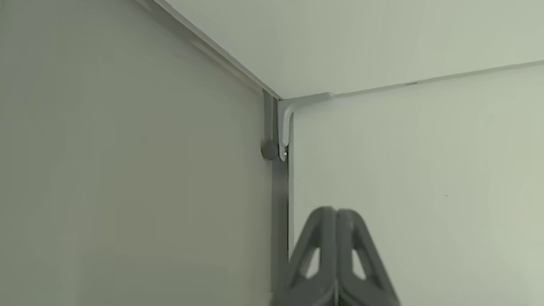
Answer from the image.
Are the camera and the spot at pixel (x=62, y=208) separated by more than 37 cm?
Yep
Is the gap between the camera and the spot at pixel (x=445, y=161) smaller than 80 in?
Yep
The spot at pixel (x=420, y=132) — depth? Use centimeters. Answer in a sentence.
The camera is separated from the spot at pixel (x=420, y=132) by 100.3 cm.
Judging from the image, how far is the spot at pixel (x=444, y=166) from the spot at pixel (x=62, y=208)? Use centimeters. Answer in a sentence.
The real-world distance between the spot at pixel (x=444, y=166) and the spot at pixel (x=62, y=208) is approximately 74.3 cm.
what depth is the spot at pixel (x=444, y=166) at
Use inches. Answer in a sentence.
The depth of the spot at pixel (x=444, y=166) is 37.9 in.
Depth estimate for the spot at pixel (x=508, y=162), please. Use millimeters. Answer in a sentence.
The z-distance from the camera to the spot at pixel (x=508, y=162) is 897 mm.
